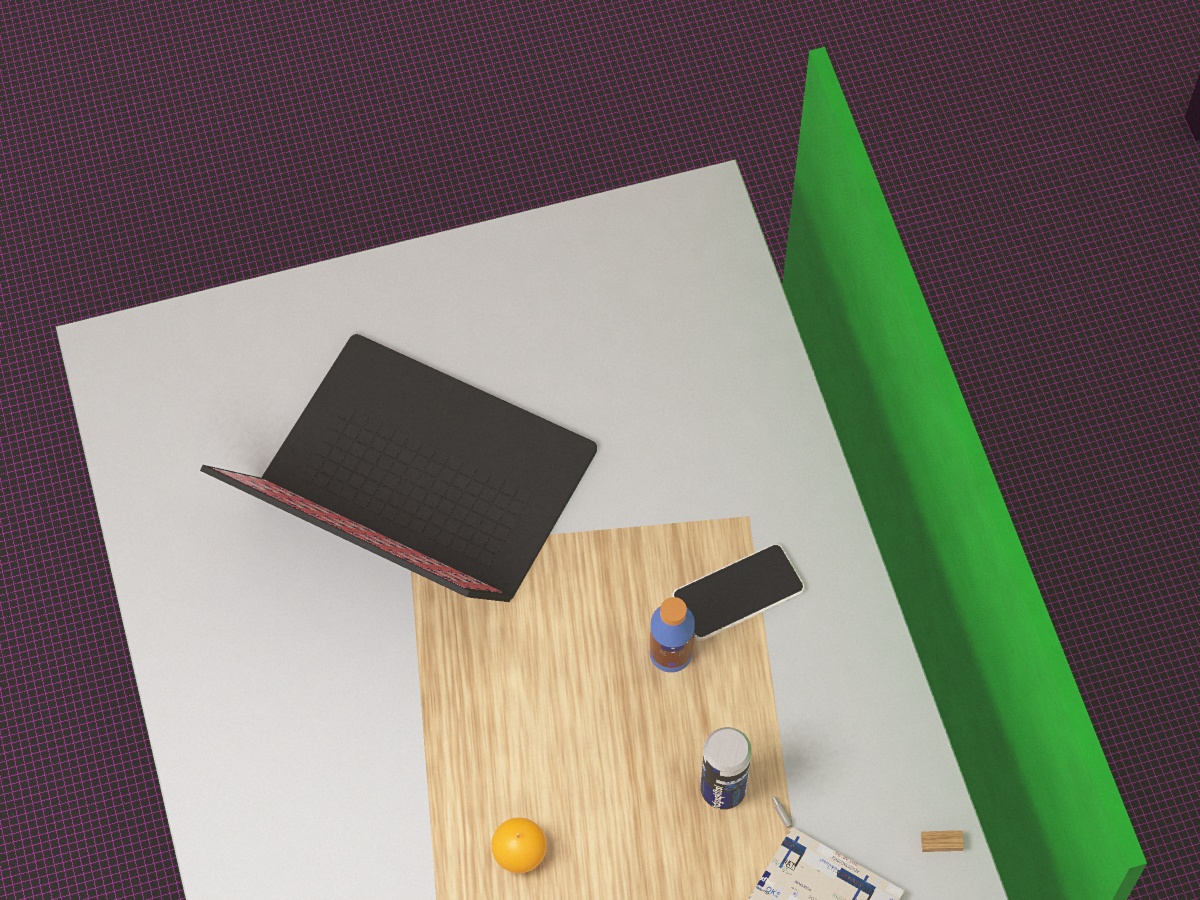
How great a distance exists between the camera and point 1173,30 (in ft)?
14.721

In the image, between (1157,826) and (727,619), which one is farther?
(1157,826)

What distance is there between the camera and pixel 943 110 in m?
4.416

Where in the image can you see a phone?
(740, 591)

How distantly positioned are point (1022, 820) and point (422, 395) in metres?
0.899

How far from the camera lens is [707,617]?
3243 mm

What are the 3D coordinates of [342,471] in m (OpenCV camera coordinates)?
(-0.314, 0.026, 3.326)

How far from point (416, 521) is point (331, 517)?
139 millimetres

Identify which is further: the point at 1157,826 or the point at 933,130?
the point at 933,130

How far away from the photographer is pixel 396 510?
10.834ft

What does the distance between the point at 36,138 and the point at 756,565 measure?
5.553 feet

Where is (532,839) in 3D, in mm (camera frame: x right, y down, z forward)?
(-76, 438, 3070)

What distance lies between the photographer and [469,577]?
323.5cm

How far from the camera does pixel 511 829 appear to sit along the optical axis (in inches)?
121.02

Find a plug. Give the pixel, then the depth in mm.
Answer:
(782, 813), 3131 mm

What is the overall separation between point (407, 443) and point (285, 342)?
218 millimetres

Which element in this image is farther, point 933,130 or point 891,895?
point 933,130

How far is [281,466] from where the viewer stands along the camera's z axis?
333.0 centimetres

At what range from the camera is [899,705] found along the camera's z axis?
320.1cm
